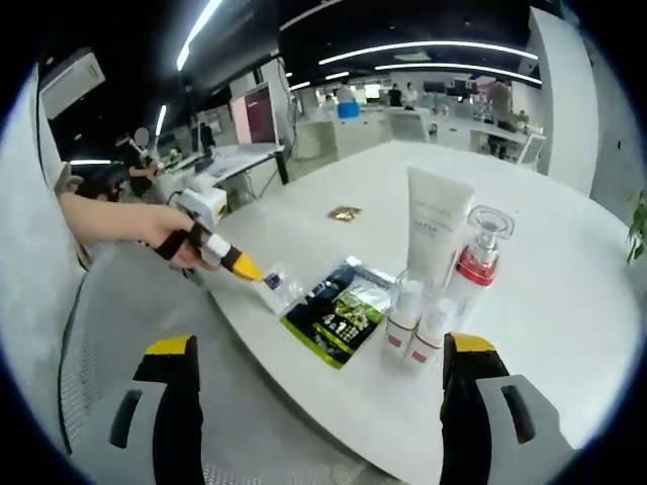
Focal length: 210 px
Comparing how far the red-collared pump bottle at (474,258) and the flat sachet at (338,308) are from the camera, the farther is the flat sachet.
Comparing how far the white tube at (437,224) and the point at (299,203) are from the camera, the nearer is the white tube at (437,224).
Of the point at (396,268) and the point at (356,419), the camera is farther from the point at (396,268).
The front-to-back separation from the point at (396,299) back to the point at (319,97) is 394.2cm.
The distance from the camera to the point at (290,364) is 22.9cm.
